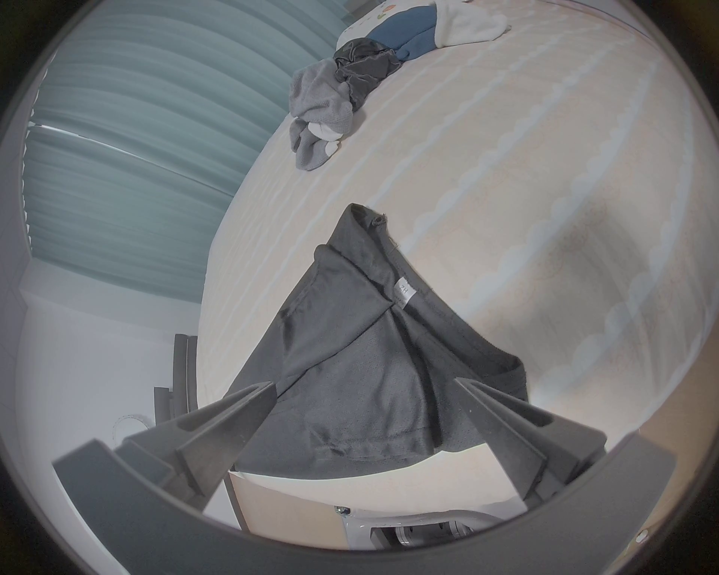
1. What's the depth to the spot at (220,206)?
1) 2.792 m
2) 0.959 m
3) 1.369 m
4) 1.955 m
3)
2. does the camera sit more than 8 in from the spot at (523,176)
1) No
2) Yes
1)
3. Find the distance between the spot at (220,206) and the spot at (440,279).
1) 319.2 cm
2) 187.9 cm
2)
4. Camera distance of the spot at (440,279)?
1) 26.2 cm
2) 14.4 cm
2)
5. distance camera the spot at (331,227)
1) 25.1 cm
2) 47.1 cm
1)
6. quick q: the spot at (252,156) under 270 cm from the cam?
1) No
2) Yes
2)
